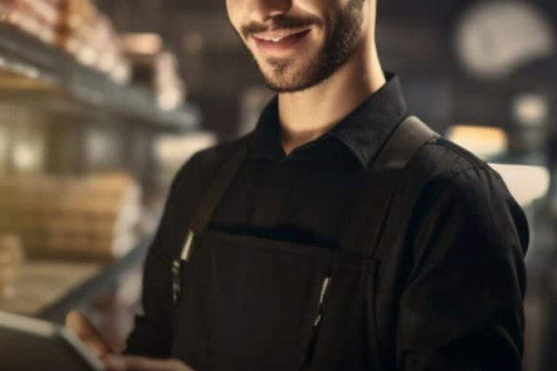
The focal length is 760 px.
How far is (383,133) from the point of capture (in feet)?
4.57

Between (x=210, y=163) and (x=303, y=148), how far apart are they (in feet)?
1.06

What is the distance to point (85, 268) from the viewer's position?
114 inches

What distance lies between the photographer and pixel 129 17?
6965 mm

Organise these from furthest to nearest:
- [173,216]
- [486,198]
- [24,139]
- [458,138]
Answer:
[458,138] → [24,139] → [173,216] → [486,198]

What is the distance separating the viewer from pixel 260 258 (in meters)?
1.34

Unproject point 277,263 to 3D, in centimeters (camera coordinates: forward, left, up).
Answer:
(132, 0, -14)

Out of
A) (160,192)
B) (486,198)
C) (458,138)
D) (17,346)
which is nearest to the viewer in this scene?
(17,346)

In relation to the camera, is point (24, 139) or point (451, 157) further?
point (24, 139)

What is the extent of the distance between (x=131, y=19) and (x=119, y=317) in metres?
4.06

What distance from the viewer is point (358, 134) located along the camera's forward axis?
1.38 metres

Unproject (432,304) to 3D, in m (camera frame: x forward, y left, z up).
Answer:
(1.17, -0.23, -0.18)

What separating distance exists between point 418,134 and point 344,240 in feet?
0.85

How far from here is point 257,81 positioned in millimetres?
7582

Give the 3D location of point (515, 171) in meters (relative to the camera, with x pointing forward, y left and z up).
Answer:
(6.58, -2.02, 0.12)

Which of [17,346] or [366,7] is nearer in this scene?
[17,346]

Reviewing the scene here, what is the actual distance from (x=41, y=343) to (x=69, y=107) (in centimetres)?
268

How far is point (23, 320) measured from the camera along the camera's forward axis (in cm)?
86

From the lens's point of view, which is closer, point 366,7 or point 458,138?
point 366,7

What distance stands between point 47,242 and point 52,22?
954 mm

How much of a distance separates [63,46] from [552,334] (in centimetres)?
373

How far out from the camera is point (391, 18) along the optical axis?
7589 millimetres

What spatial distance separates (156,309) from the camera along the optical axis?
1614 millimetres
